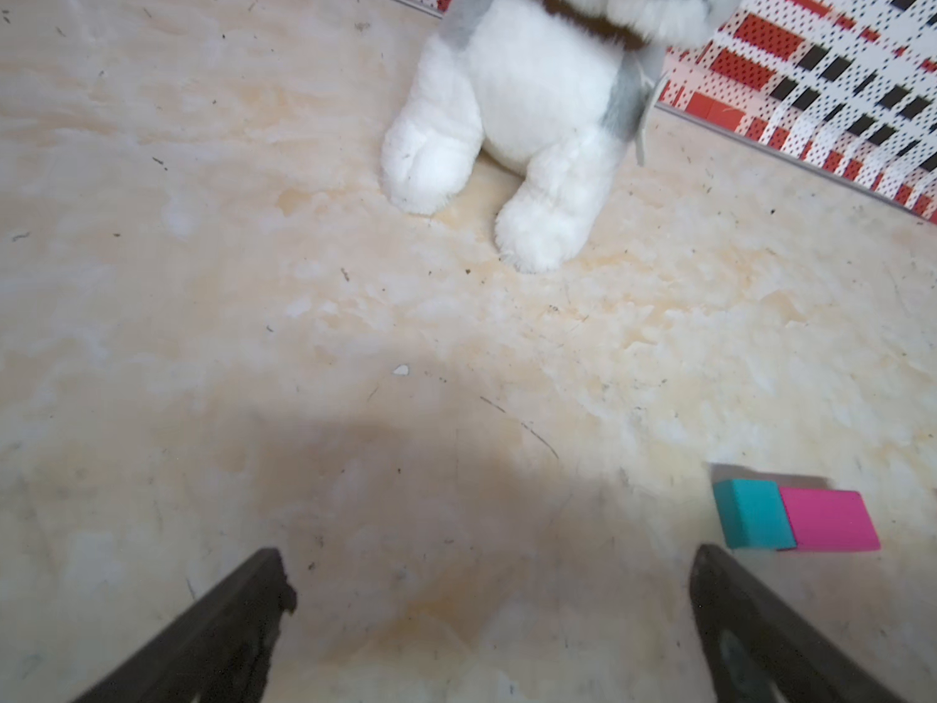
The Euclidean distance from the gripper fingertips to the teal block at <752, 515> is 17.9 centimeters.
The Euclidean distance from the gripper fingertips to the purple block at <828, 515> is 22.6 centimeters.
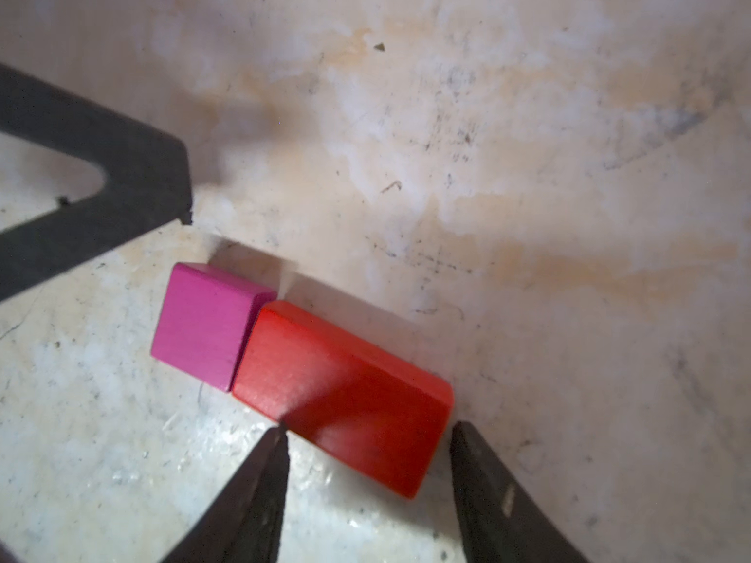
The Euclidean distance from the gripper fingertips to the pink block at <214, 302> is 6.3 centimeters.
The Euclidean distance from the gripper fingertips to the red block at <350, 397> is 1.7 centimeters.
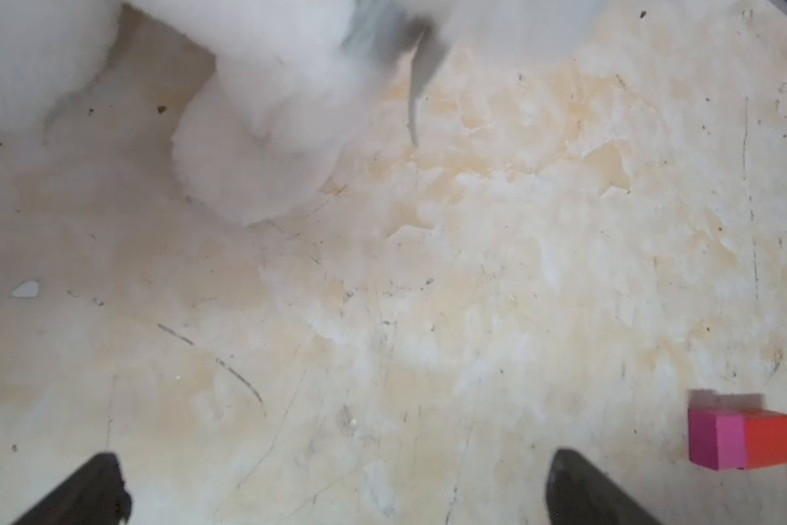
The Euclidean distance from the gripper fingertips to the magenta block at <717, 427> is 29.0 centimeters.
The Euclidean distance from the gripper fingertips to the red-orange block at <770, 440> is 35.0 centimeters.
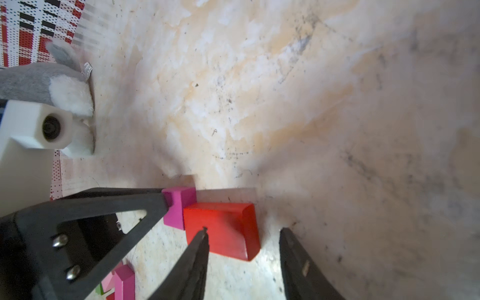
The Euclidean distance from the gripper fingertips to the red block at <229, 220> is 1.7 centimeters.
The Euclidean distance from the gripper fingertips to the pink block at <124, 273> is 23.5 centimeters.
